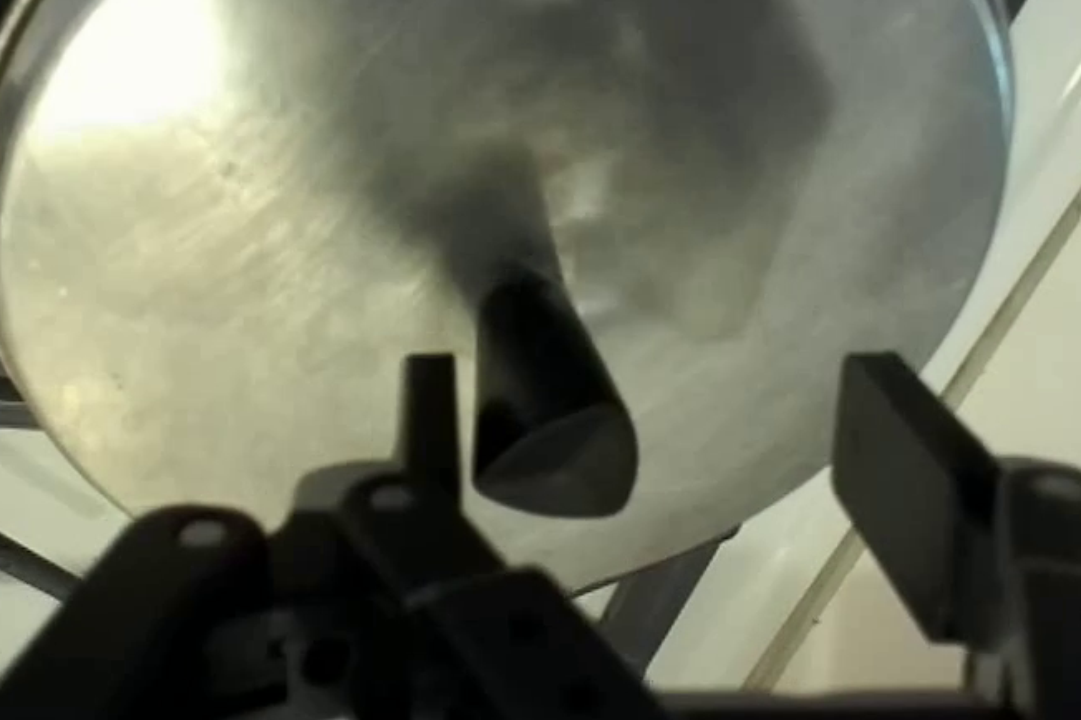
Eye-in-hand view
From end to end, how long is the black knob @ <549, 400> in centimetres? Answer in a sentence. At full length, the black knob @ <549, 400> measures close to 3.3 centimeters.
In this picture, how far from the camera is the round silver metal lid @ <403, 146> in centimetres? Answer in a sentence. Measured from the camera, the round silver metal lid @ <403, 146> is 16.6 centimeters away.
